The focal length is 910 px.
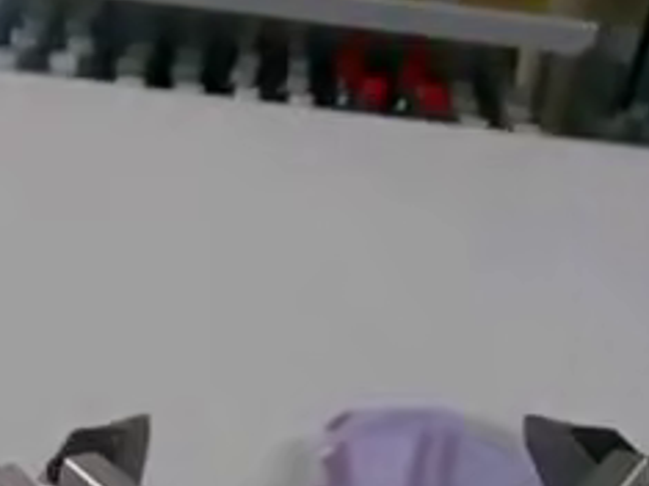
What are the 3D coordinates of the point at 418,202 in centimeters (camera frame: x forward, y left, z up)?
(48.7, -4.9, 2.1)

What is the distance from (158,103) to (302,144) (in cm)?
9.3

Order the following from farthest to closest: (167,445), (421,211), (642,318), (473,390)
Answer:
(421,211) → (642,318) → (473,390) → (167,445)

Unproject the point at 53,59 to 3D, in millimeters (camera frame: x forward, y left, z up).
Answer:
(1092, 331, 224)

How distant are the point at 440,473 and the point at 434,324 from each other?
8.7cm

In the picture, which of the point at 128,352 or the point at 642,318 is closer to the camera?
the point at 128,352

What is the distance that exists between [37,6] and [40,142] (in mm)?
806

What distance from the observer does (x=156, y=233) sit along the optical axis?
0.424 metres

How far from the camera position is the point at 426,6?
1.049 m

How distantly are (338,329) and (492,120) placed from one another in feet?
2.891

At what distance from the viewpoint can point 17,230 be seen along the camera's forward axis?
0.409m

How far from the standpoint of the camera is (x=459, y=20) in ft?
3.468

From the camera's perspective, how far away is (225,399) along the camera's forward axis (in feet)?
1.107

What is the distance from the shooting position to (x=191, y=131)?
51.8cm

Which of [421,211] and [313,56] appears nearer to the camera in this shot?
[421,211]

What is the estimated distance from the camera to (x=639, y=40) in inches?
39.15

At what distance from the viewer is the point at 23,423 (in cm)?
31.2

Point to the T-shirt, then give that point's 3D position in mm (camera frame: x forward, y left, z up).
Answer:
(421, 465), at (325, -34, -78)
